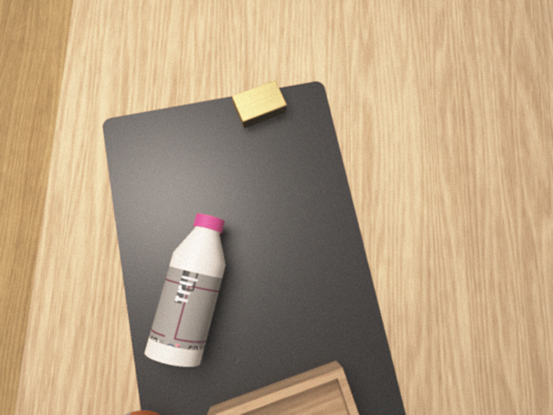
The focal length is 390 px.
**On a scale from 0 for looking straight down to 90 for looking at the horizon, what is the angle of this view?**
11°.

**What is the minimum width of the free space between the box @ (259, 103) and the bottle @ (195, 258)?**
11 cm.

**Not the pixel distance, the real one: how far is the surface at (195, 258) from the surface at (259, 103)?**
19 cm.

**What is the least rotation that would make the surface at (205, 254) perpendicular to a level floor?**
58°.

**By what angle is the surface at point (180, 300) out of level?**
6°.

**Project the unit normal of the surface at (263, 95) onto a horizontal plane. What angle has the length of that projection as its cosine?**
90°.

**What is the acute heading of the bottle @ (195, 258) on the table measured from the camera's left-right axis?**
77°.

